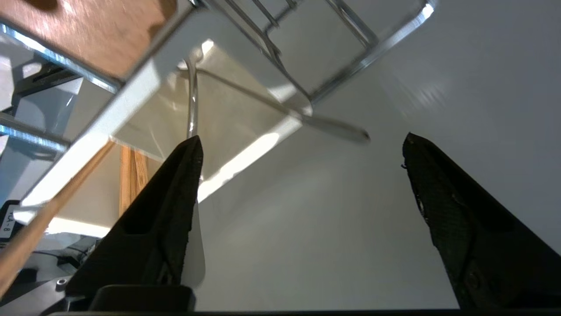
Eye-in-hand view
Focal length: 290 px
whats closer to the camera the surface at column 133, row 131 or the surface at column 265, row 79
A. the surface at column 265, row 79
B. the surface at column 133, row 131
A
Report the depth value at the surface at column 151, row 147.
A. 5.6cm
B. 3.2cm
C. 9.7cm
D. 16.9cm
D
Which one is less deep in the scene, the surface at column 304, row 104 or the surface at column 165, row 145?
A. the surface at column 304, row 104
B. the surface at column 165, row 145
A
